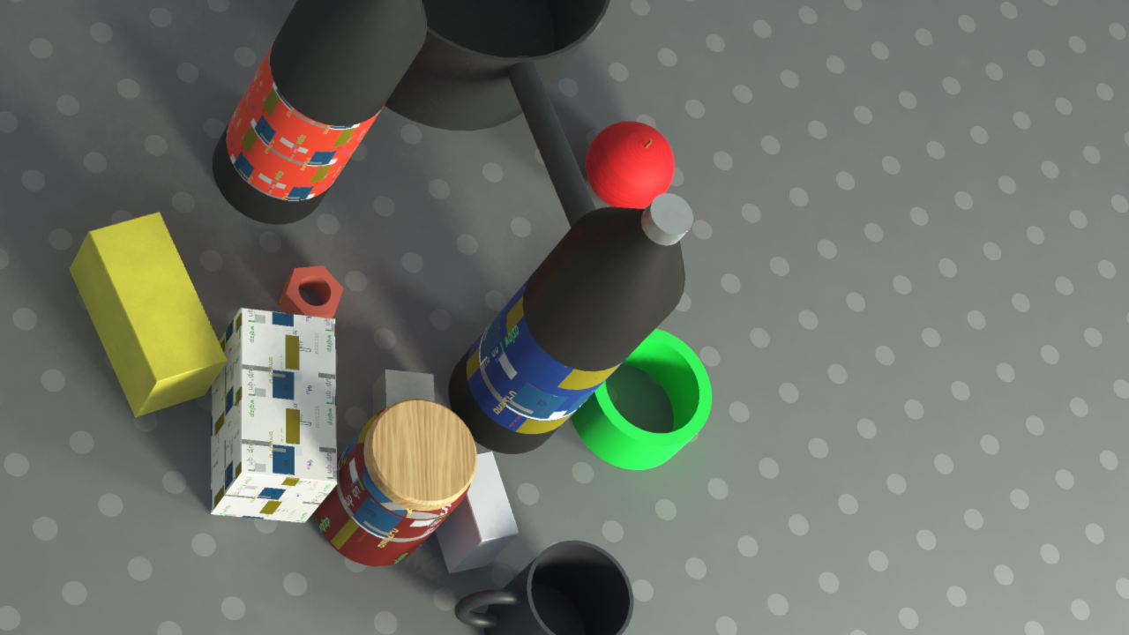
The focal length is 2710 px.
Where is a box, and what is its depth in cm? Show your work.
Location: (274, 416)
Edge pixels: (273, 311), (273, 519)
Apparent size = 519 - 311 = 208 px
True size: about 14.5 cm
Depth = focal length * true size / apparent size = 2710 * 14.5 / 208 = 188.9 cm
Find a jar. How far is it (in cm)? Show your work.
Location: (398, 481)
Edge pixels: (352, 440), (439, 523)
Apparent size = sqrt((439 - 352)^2 + (523 - 440)^2) = 120 px
True size: about 8.2 cm
Depth = focal length * true size / apparent size = 2710 * 8.2 / 120 = 185.2 cm
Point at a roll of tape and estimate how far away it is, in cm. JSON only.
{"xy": [680, 391], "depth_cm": 204.5}
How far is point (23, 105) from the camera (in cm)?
196.1
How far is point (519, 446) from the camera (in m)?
1.979
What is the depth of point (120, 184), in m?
1.964
